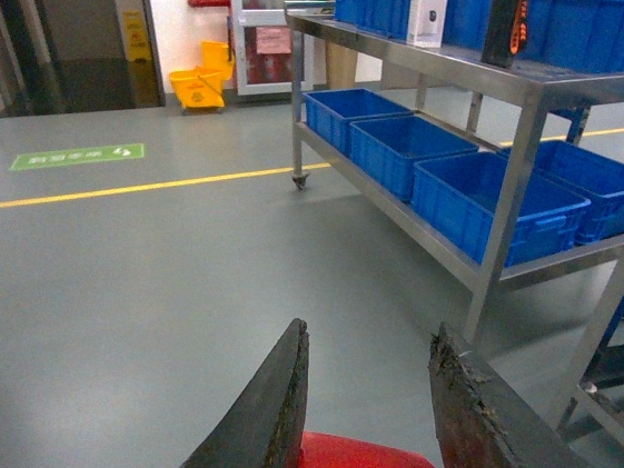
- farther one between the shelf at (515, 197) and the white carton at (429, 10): The white carton.
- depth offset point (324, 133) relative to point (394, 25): 50cm.
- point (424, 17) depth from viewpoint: 136cm.
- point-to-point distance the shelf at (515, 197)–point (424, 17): 68cm.
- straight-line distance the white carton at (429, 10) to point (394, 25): 25cm.
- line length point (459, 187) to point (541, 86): 71cm.
